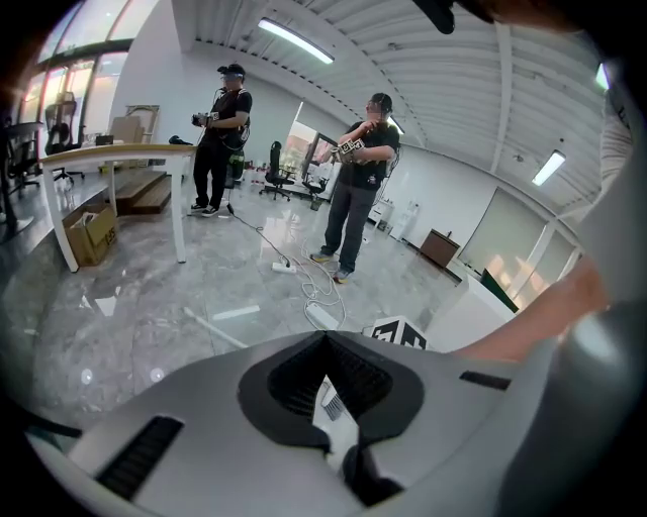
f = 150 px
Estimate how far from the lens the point at [241, 219] is.
[A] 17 centimetres [B] 81 centimetres [C] 38 centimetres [D] 176 centimetres
-> [D] 176 centimetres
Order the point at [205, 321] and the point at [268, 142] by distance to the camera: which is closest?
[A] the point at [268, 142] [B] the point at [205, 321]
-> [B] the point at [205, 321]
How far away does the point at [286, 305] sit from the point where this was shot?
[A] 45 centimetres [B] 205 centimetres [C] 96 centimetres [D] 21 centimetres
-> [C] 96 centimetres
